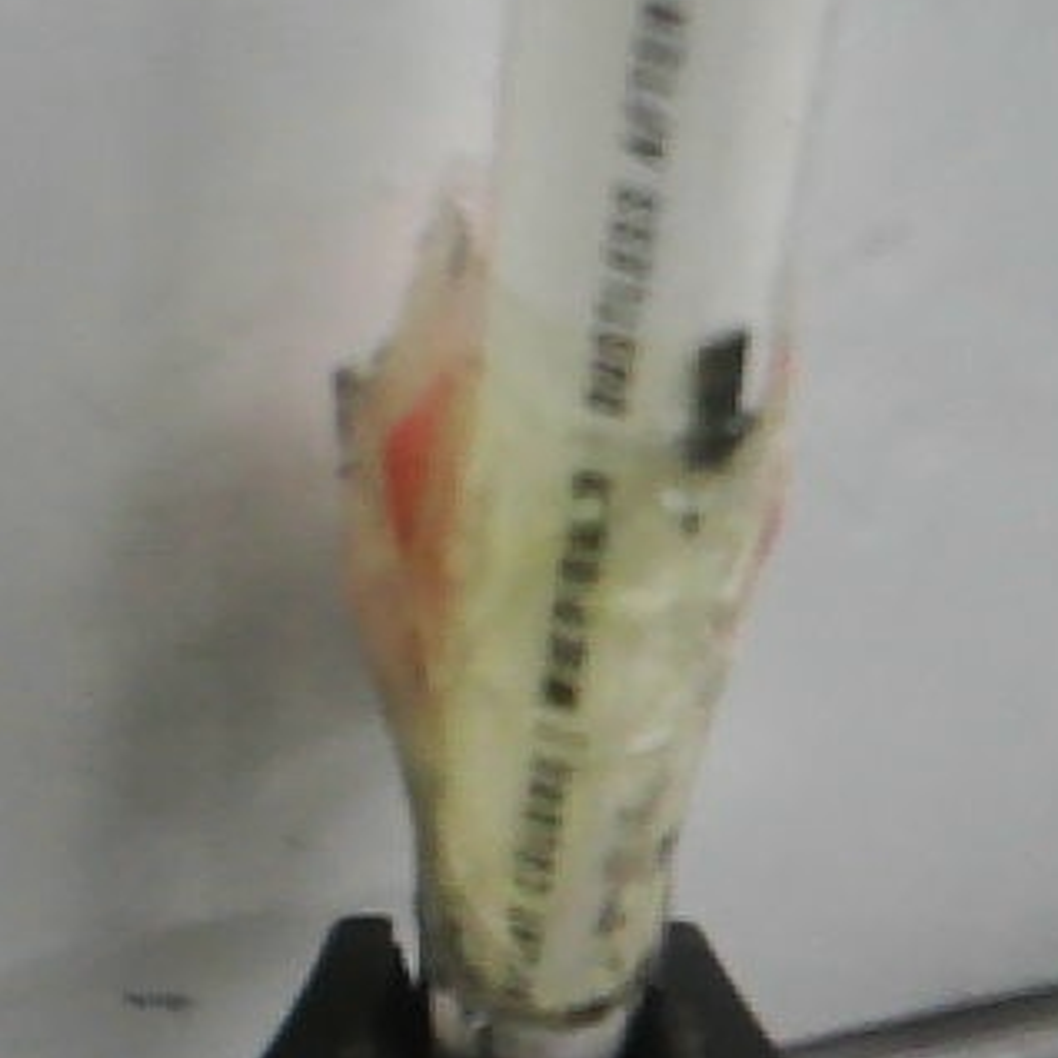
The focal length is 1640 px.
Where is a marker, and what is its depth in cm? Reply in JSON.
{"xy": [567, 420], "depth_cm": 8.0}
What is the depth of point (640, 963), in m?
0.10
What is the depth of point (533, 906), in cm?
9.6
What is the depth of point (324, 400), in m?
0.10
